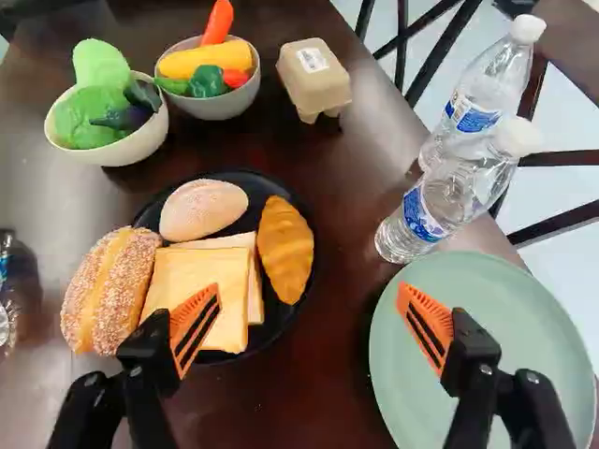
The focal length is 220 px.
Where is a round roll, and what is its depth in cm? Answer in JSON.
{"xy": [204, 209], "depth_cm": 26.5}
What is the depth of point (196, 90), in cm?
33.0
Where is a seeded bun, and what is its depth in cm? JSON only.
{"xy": [109, 289], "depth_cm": 20.8}
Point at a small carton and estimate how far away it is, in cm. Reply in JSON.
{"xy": [315, 77], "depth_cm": 33.6}
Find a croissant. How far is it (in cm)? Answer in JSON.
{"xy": [284, 248], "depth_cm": 25.2}
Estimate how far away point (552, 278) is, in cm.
102.1
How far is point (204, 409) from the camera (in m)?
0.23
